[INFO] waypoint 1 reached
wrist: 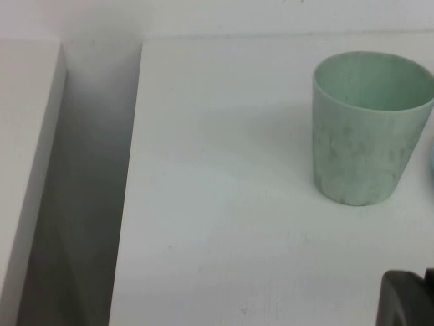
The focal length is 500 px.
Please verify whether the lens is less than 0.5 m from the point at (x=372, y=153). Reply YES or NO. YES
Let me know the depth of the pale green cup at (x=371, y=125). About 0.309 m
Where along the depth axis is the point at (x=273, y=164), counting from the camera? About 0.415 m
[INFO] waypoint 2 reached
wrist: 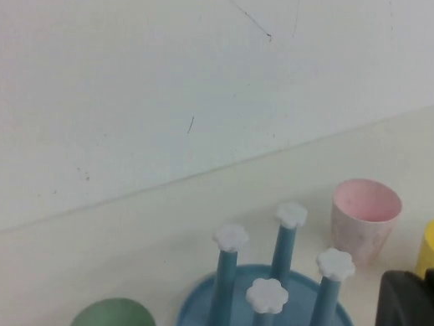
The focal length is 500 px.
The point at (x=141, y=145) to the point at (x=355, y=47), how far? About 0.349 m
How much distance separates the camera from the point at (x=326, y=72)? About 0.763 m
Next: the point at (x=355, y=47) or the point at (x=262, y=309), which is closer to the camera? The point at (x=262, y=309)
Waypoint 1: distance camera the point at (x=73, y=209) About 0.787 m
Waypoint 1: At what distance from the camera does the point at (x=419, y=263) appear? About 0.325 m
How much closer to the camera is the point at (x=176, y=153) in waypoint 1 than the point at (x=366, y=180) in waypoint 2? 0.173 m
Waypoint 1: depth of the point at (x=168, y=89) About 0.521 m
